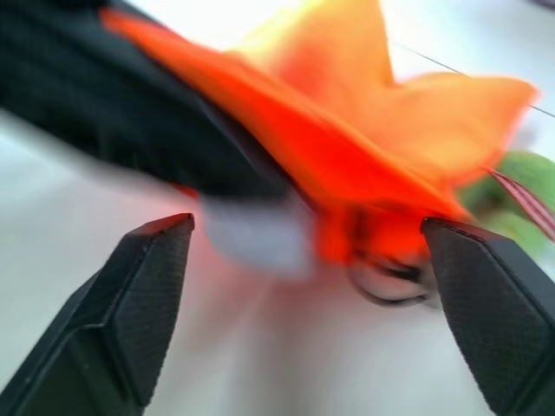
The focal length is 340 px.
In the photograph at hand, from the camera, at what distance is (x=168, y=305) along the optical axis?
0.079 metres

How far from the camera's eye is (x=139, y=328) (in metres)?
0.065

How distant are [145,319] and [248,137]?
0.046 metres

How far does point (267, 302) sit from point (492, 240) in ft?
0.253

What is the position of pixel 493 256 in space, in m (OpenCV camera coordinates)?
(0.045, 0.010, 0.070)

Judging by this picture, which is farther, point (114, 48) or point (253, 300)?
point (253, 300)

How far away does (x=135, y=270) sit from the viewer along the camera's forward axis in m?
0.066

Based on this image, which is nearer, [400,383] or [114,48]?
[114,48]

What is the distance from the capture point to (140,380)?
65mm

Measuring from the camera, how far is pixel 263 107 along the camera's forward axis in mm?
75

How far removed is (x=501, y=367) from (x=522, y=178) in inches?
4.61

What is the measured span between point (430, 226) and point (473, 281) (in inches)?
0.89

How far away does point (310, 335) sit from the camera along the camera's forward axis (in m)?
0.122

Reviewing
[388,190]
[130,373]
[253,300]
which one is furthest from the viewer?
[253,300]

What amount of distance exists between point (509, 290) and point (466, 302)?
0.048 ft

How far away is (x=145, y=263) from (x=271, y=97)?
0.142 ft

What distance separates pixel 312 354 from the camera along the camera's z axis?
11.8cm

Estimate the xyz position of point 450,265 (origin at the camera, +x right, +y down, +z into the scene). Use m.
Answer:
(0.044, 0.015, 0.085)

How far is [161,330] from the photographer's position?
0.075 m

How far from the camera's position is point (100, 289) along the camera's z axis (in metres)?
0.062

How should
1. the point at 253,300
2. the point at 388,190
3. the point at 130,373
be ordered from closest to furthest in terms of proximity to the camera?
1. the point at 130,373
2. the point at 388,190
3. the point at 253,300

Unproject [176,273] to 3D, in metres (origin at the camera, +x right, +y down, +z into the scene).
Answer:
(-0.024, 0.017, 0.085)

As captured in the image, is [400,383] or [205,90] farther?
[400,383]
